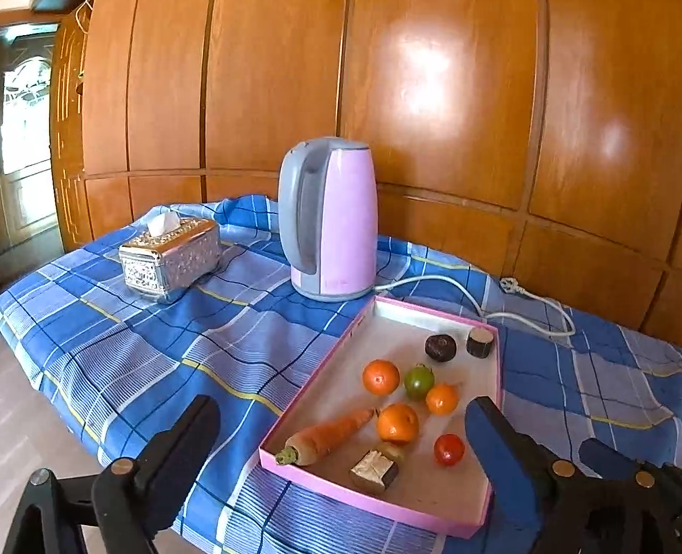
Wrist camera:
more remote of point [562, 427] and point [282, 511]:
Point [562, 427].
farther item, point [349, 337] vs point [479, 203]:
Point [479, 203].
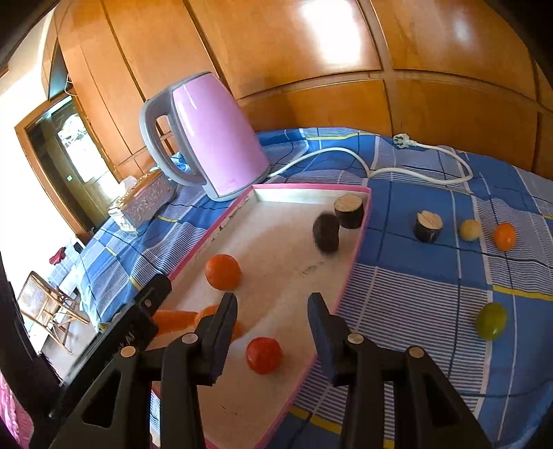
more remote of point [318, 382] and point [242, 259]:
Point [242, 259].
farther item, point [352, 186] vs point [326, 112]:
Point [326, 112].
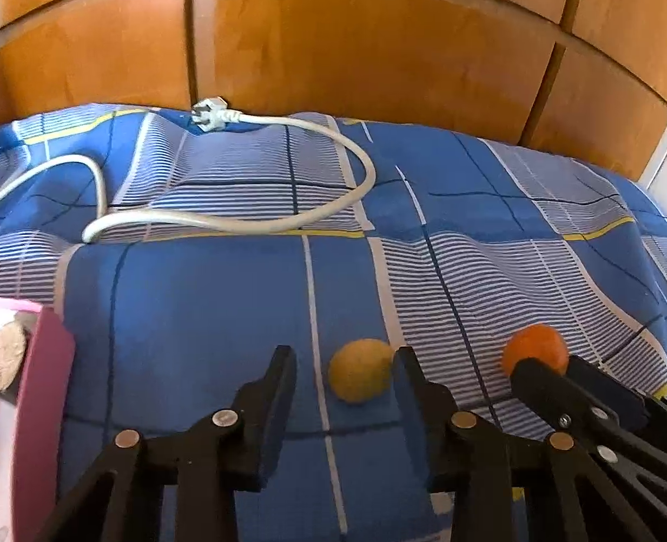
more remote of point [422, 0] and point [444, 323]:
Point [422, 0].
farther item, point [233, 18] vs point [170, 510]:
Point [233, 18].
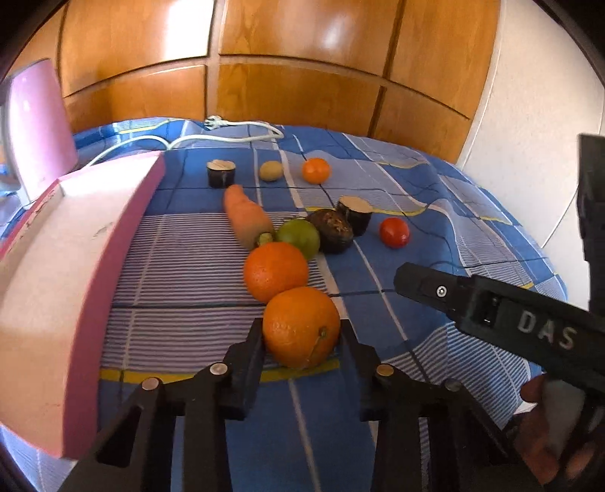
more remote of point [430, 384] and point [134, 243]:
Point [134, 243].
farther item, point [380, 200] vs point [322, 99]:
Point [322, 99].
